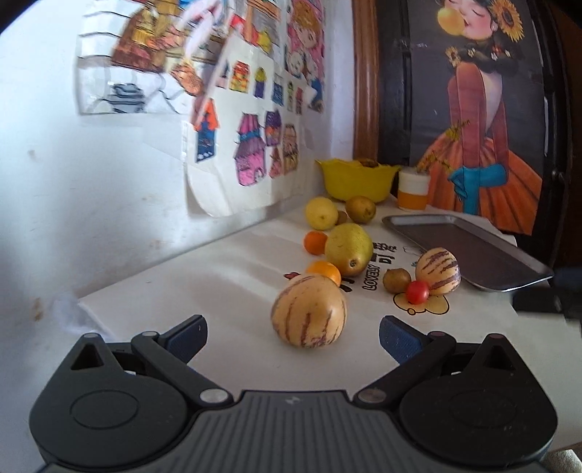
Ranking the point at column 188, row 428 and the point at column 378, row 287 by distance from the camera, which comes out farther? the point at column 378, row 287
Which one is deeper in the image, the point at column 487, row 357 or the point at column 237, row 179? the point at column 237, row 179
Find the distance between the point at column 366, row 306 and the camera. 233 mm
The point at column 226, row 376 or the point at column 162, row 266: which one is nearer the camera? the point at column 226, row 376
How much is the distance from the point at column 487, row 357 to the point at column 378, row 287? 199 mm
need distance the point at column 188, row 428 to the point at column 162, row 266 216 mm
